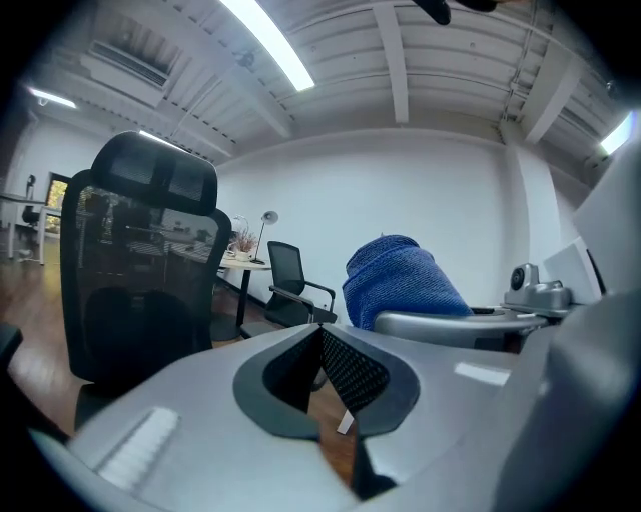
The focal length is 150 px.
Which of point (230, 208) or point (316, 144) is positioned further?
point (230, 208)

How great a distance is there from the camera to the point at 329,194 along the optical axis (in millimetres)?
1849

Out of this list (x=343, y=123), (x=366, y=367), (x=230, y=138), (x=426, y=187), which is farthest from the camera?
(x=230, y=138)

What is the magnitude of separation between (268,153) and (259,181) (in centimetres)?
60.1

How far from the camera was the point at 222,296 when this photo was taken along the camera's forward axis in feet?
6.645

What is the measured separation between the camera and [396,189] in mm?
1532

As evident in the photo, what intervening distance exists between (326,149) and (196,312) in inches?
92.60

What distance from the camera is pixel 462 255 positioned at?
1.177 metres

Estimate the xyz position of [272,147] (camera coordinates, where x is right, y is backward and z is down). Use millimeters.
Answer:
(-899, -2437, -1951)

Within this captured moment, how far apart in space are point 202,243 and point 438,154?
2320 mm

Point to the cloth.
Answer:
(401, 280)

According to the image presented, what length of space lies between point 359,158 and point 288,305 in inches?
74.75

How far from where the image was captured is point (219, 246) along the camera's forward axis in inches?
17.33

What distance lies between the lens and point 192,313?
1.140ft

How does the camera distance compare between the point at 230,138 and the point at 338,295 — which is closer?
the point at 338,295

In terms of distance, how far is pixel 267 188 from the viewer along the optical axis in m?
2.313

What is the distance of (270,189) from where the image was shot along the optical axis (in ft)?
7.491

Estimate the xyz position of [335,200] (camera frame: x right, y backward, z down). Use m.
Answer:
(0.172, -1.802, -0.629)
